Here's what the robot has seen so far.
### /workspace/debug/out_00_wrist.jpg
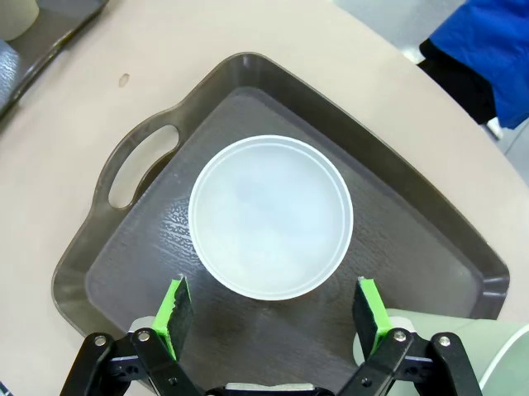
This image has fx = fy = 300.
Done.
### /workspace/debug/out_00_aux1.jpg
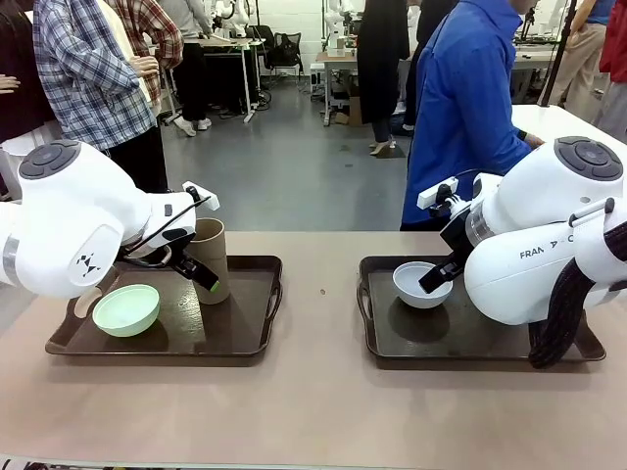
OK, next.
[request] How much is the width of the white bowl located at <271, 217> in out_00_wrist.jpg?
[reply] Around 114 mm, I'd say.
